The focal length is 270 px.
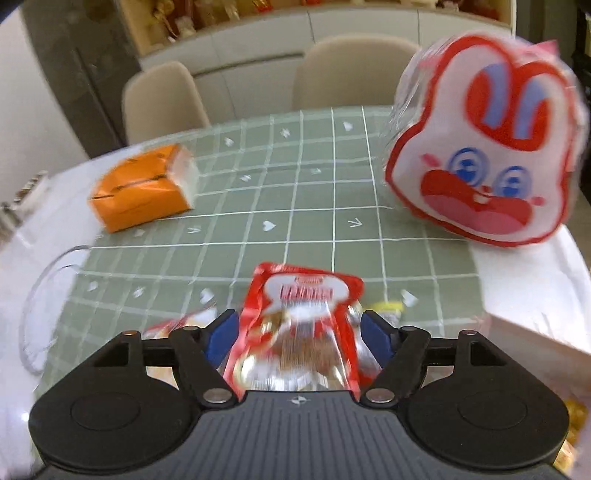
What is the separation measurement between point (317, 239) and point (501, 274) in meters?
0.200

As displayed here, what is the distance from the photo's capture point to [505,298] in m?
0.209

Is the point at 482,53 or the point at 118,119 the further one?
the point at 118,119

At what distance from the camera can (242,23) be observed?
0.815m

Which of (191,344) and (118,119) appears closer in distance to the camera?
(191,344)

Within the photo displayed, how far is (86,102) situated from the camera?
111.6 cm

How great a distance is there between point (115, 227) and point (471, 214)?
0.463 m

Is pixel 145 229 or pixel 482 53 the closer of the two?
pixel 482 53

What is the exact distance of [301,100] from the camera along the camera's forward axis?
669mm

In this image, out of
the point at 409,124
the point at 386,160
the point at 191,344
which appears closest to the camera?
the point at 191,344

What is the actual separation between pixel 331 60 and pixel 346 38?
0.076 metres

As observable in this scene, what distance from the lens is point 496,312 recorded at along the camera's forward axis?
204 millimetres

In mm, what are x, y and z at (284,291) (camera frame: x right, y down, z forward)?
(-12, 34, 224)

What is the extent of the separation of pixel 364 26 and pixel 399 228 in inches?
37.86

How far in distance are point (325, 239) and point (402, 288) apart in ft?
0.315

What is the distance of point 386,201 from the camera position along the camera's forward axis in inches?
12.12

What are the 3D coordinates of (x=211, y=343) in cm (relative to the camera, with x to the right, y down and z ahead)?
(-3.3, 3.5, 9.6)

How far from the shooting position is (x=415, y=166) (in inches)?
9.05

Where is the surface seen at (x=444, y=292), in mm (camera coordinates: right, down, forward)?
(136, 40, 229)

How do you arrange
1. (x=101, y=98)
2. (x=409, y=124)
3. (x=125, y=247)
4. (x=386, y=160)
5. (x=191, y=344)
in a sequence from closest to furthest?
(x=191, y=344), (x=409, y=124), (x=386, y=160), (x=125, y=247), (x=101, y=98)

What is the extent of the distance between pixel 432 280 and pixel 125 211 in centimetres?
39.1

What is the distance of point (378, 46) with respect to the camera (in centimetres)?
52.3

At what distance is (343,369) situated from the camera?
0.179m
